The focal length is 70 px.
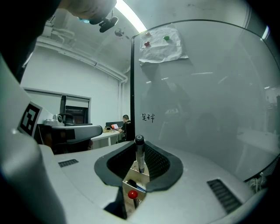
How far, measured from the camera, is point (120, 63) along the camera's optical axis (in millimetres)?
2514

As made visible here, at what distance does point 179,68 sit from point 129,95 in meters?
2.638

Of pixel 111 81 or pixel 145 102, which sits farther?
pixel 111 81

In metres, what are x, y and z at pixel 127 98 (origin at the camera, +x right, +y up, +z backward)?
(-0.517, 0.514, -2.740)

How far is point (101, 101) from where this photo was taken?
2094mm

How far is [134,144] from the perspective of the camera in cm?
9.7

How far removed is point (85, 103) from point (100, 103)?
477mm

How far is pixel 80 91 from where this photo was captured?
155.4 cm

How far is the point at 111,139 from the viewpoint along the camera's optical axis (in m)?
2.091

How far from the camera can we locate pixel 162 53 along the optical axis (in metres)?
0.218

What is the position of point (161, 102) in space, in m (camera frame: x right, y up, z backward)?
(0.074, 0.026, -0.218)

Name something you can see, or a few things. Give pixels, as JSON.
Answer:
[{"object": "whiteboard marker", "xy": [140, 156]}]

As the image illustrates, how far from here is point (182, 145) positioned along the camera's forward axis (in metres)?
0.175

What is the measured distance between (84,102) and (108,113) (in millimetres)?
906

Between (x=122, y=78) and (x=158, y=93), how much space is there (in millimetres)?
2899

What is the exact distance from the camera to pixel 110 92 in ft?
7.995

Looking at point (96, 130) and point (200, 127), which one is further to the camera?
point (200, 127)

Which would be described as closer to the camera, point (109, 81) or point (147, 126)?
point (147, 126)
